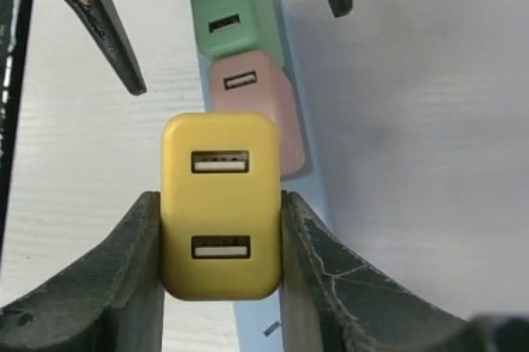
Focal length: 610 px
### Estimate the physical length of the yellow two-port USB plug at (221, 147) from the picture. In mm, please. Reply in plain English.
close to 39 millimetres

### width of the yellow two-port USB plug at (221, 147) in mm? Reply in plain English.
Best guess: 25 millimetres.

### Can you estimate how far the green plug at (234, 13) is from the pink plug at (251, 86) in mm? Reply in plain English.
The distance is about 30 millimetres.

